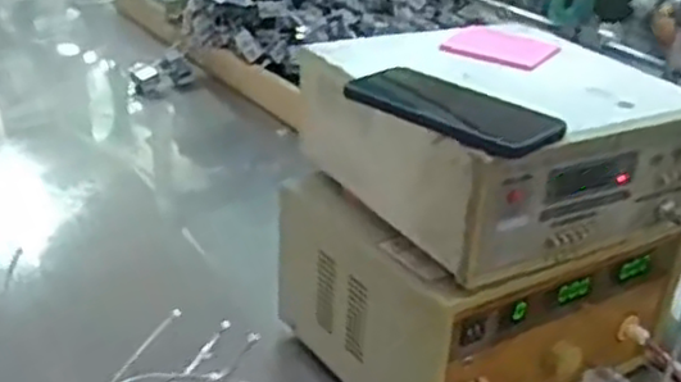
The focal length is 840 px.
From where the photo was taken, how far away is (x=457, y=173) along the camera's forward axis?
0.613 m

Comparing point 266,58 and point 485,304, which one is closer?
point 485,304

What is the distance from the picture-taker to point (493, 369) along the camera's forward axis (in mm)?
706

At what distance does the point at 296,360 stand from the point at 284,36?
76.8cm

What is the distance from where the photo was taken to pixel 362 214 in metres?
0.736

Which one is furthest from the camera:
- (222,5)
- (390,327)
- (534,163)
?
(222,5)

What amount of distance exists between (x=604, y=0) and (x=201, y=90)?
962 mm

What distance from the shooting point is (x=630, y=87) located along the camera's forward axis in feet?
2.395

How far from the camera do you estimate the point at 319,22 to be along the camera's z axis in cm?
147.4

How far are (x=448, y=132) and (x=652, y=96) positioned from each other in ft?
0.679

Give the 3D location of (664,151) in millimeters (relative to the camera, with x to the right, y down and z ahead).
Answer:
(264, -31, 682)

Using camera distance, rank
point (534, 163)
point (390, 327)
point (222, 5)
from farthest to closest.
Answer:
point (222, 5) → point (390, 327) → point (534, 163)

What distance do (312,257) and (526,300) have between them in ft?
0.691

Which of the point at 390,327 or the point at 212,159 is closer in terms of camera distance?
the point at 390,327

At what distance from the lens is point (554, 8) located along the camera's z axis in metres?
1.760

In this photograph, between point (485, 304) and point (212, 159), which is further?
point (212, 159)

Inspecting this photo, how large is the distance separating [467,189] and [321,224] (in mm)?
201

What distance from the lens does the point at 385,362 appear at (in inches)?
28.24

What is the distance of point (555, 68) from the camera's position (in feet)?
2.554

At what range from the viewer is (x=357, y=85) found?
656 mm

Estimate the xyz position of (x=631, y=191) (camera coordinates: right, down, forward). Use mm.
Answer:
(241, 1, 689)

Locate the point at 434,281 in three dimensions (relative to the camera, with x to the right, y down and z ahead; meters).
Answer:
(0.073, 0.071, 0.649)

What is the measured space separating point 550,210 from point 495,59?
0.619 ft
